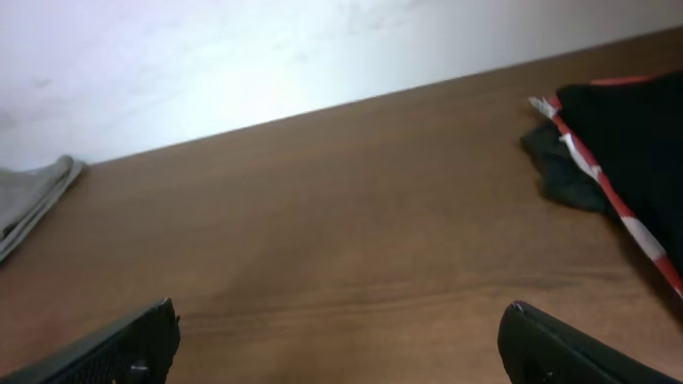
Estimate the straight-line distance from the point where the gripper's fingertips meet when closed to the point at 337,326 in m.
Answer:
0.237

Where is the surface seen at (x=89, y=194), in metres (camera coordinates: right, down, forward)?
(-0.450, 0.007, 0.618)

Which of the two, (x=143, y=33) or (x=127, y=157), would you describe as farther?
(x=127, y=157)

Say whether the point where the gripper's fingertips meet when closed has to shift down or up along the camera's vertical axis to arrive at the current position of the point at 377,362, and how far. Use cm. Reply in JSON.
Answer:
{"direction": "down", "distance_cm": 10.6}

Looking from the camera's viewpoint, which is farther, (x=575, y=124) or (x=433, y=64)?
(x=433, y=64)

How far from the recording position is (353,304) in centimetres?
32.8

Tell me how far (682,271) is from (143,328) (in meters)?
0.351

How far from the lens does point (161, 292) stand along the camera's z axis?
1.311ft

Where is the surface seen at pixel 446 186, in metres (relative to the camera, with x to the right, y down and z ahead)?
(0.129, -0.006, 0.413)

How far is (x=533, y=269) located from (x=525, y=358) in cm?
26.3

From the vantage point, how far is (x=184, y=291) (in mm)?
393

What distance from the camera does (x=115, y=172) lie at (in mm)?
661

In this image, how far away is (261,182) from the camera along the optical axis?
51.3 cm

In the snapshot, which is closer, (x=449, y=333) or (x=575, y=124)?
(x=449, y=333)

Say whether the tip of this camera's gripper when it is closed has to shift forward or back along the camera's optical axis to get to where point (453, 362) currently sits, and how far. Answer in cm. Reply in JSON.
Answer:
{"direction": "forward", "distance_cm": 17.4}

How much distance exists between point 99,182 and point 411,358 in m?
0.642

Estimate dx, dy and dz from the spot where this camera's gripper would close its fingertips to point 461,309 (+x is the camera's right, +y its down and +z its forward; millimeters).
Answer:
(107, 68, 204)

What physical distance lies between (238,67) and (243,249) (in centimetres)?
33.3

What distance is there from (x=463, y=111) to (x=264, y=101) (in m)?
0.345

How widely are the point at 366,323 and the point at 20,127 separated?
2.494ft

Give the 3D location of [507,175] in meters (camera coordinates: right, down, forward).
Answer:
(0.197, -0.018, 0.403)

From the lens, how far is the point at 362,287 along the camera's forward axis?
13.37 inches

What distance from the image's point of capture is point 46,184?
2.046ft

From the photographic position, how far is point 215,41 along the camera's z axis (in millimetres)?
560

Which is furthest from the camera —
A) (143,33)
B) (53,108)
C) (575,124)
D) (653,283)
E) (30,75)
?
(53,108)

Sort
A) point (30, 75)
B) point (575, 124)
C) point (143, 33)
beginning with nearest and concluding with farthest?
1. point (575, 124)
2. point (143, 33)
3. point (30, 75)

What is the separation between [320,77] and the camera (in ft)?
1.977
